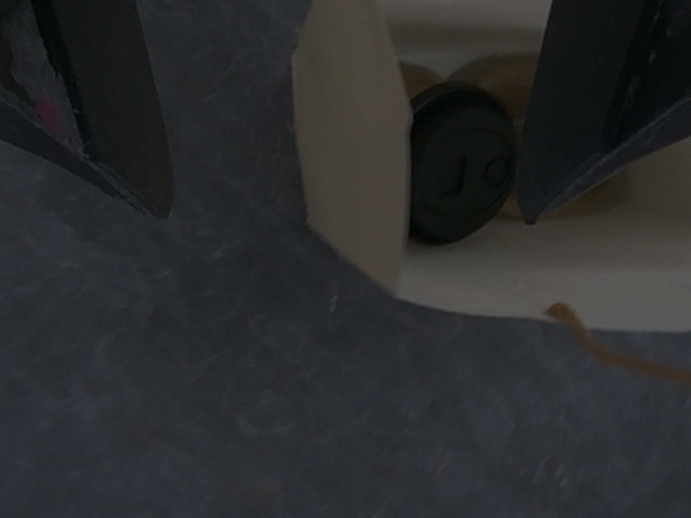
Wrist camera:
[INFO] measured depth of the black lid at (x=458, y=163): 35.7 centimetres
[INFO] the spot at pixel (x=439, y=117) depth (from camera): 34.3 centimetres
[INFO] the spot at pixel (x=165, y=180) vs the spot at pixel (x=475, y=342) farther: the spot at pixel (x=475, y=342)
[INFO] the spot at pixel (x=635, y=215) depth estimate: 41.5 centimetres
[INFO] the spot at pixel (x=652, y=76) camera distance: 8.8 centimetres
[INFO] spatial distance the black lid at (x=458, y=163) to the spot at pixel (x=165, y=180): 23.5 centimetres
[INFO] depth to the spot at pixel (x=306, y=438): 51.6 centimetres
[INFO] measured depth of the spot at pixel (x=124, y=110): 11.8 centimetres
